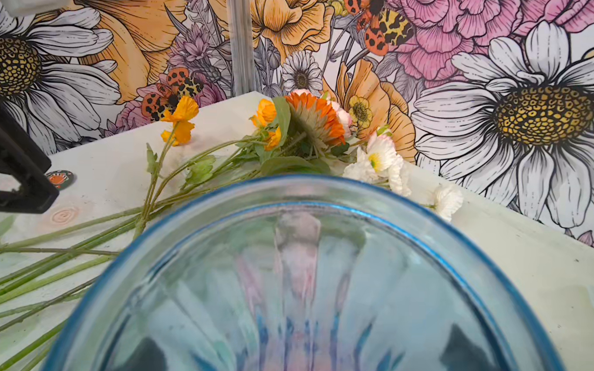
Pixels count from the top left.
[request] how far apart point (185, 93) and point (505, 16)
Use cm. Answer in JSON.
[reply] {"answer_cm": 64.2}
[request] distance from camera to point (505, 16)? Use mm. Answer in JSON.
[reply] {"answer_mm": 363}
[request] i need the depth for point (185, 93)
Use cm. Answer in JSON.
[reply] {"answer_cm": 71.3}
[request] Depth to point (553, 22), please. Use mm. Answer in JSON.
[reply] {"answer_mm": 334}
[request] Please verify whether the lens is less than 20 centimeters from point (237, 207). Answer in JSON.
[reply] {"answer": true}
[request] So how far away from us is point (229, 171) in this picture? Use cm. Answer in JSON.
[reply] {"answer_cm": 47.4}
